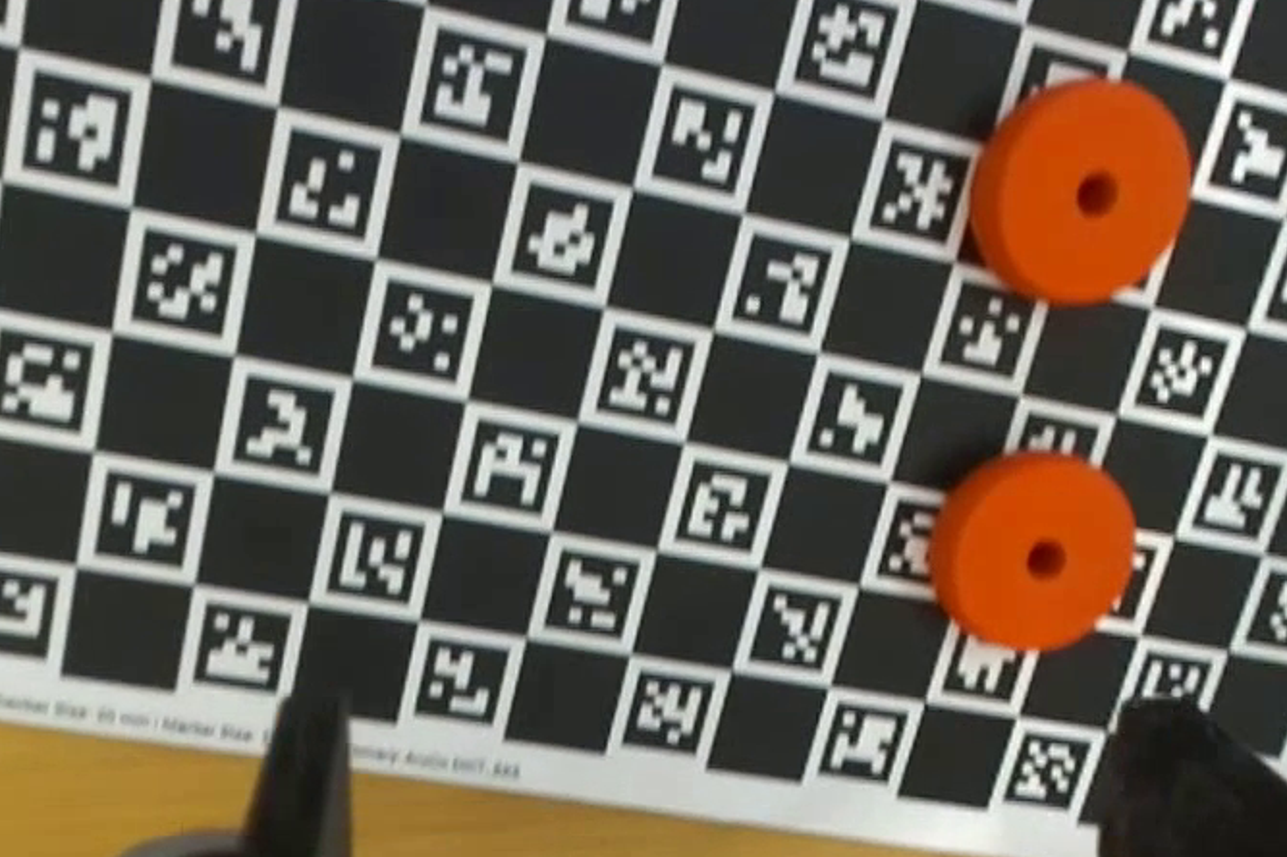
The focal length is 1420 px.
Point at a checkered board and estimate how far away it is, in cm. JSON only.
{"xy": [413, 352], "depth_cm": 24.0}
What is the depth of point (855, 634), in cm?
26.6
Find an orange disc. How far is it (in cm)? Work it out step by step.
Position in the image: (1083, 168)
Edge pixels: (1081, 82), (1081, 302)
Apparent span = 302 - 82 = 220 px
Real span ≈ 3.6 cm
Depth = focal length × real span / apparent span = 1420 × 3.6 / 220 = 23.2 cm
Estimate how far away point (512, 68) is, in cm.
23.0
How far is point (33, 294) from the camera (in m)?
0.228
